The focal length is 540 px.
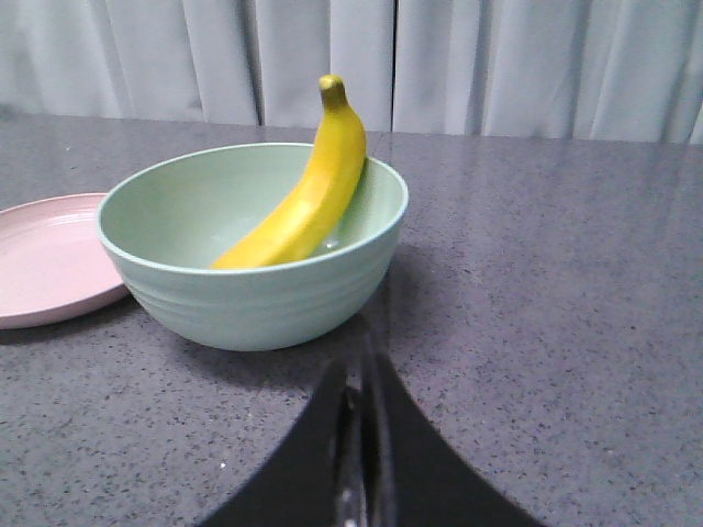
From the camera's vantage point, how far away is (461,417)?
31.0 centimetres

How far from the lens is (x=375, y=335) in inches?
14.80

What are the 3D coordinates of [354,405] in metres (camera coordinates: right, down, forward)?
(0.001, 0.027, 0.093)

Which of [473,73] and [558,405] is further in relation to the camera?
[473,73]

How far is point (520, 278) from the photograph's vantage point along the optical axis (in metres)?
0.44

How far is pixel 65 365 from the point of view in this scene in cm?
35.5

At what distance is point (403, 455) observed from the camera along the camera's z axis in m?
0.08

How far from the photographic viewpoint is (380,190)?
396 millimetres

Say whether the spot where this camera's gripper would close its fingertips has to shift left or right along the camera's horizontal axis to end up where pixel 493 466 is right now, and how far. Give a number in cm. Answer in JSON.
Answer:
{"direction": "right", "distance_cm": 7.2}

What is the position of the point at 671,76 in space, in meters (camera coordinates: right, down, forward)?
(0.396, -0.213, 0.667)

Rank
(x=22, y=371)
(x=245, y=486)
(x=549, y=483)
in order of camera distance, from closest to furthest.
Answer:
(x=245, y=486) < (x=549, y=483) < (x=22, y=371)

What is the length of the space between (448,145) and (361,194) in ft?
1.11

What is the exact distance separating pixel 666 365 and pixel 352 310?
0.20 m

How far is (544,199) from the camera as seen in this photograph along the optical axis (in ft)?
1.85

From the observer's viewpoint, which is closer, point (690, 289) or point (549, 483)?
point (549, 483)

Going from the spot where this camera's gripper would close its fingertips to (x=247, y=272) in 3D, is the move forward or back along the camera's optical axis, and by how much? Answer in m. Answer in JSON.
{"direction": "forward", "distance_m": 0.153}

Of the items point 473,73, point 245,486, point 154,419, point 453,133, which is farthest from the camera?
point 453,133

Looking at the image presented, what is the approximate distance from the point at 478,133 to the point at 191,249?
48.8 cm

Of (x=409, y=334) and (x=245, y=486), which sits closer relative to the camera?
(x=245, y=486)

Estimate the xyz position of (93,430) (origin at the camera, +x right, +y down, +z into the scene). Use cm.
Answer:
(-14.3, 10.1, 30.7)

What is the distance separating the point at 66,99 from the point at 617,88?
0.80 meters

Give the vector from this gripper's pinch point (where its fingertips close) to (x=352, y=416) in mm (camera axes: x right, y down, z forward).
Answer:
(-2, -4, -25)

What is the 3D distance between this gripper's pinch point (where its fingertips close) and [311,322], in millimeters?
195

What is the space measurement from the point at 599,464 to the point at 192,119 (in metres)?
0.73

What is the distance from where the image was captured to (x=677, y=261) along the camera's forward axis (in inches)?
17.85

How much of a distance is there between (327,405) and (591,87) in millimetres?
722

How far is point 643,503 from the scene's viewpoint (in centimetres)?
26.2
